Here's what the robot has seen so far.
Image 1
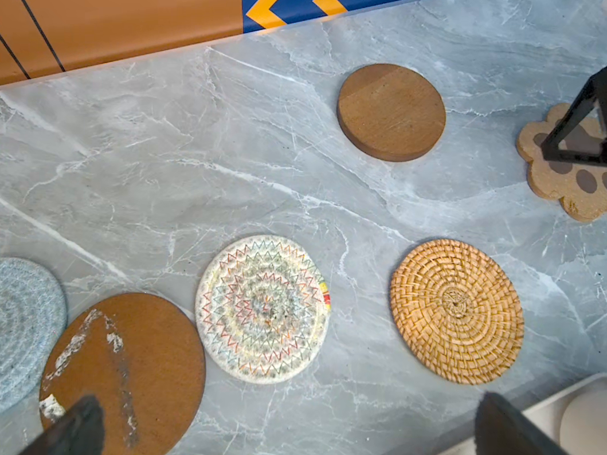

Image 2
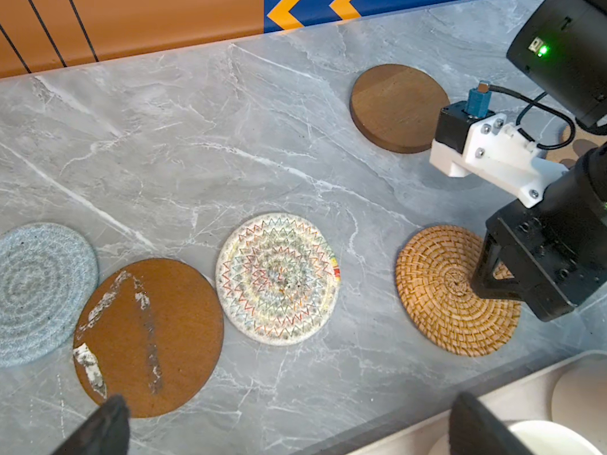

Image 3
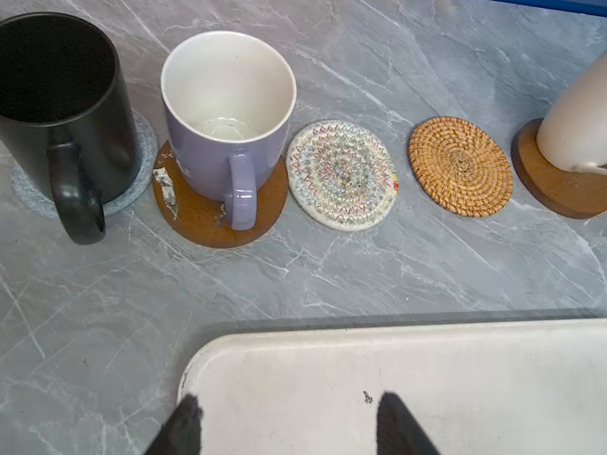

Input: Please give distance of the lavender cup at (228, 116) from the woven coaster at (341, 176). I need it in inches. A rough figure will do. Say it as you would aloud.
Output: Four inches
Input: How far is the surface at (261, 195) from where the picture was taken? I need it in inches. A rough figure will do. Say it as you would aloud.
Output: Twelve inches
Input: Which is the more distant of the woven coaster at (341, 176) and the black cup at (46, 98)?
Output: The woven coaster
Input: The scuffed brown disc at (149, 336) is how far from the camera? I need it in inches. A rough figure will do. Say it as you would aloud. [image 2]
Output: Twelve inches
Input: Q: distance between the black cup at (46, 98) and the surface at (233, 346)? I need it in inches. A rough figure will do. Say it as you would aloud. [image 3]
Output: Eight inches
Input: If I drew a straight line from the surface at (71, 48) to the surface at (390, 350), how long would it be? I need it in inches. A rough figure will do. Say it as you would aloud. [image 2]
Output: Seventeen inches
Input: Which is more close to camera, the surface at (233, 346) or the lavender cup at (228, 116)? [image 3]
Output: The surface at (233, 346)
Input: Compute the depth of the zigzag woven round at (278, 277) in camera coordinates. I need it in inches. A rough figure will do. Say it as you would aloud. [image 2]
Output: Thirteen inches
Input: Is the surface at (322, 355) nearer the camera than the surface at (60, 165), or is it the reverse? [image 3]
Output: The surface at (60, 165)
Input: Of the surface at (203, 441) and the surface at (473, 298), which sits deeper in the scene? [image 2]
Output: The surface at (473, 298)
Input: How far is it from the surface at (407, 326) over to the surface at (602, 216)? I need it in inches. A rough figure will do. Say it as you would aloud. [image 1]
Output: Nine inches
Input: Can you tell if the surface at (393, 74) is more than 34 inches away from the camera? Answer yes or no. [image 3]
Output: No
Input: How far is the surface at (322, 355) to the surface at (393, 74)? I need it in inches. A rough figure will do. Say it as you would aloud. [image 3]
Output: Eleven inches
